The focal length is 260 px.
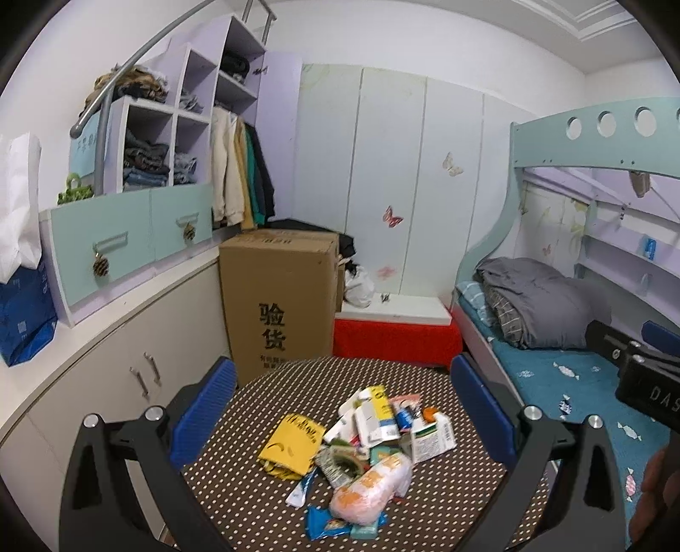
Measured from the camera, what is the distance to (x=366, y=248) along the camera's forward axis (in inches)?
65.00

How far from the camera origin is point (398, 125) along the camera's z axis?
1.362m

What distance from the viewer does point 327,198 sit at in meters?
1.553

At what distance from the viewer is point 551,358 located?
0.979 meters

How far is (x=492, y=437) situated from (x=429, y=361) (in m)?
1.561

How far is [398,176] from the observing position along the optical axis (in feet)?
4.850

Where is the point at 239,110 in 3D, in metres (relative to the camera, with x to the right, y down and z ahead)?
(-0.638, -1.077, 1.268)

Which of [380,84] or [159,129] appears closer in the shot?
[159,129]

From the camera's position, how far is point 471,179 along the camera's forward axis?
1435 mm

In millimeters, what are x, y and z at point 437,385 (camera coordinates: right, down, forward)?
(196, 208, 482)

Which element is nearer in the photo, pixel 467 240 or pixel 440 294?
pixel 467 240

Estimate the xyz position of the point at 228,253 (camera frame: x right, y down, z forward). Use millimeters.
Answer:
(-439, -118, 937)

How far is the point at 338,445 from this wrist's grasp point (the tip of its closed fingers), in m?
0.277

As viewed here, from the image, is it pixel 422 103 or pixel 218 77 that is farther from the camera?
pixel 422 103

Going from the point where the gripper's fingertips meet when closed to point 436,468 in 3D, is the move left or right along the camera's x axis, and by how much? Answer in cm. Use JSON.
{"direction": "right", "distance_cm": 14.1}

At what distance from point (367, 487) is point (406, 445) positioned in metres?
0.128

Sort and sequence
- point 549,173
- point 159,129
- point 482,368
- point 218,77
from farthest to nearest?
point 549,173, point 482,368, point 218,77, point 159,129

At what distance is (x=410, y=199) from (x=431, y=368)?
1.089 m

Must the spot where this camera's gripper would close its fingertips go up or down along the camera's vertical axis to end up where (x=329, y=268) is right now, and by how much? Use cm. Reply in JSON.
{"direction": "up", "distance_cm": 8.9}

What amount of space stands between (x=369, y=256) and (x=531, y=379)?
3.919 feet

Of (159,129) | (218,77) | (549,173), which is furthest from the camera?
(549,173)

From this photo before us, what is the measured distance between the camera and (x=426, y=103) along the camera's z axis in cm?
128.9

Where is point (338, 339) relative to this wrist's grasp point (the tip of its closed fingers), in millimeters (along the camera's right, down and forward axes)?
(-19, 279, 1324)

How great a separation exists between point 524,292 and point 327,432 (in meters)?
1.264

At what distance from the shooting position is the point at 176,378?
2.341ft

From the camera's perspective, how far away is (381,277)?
1.714 m

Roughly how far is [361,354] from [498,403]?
4.816 feet
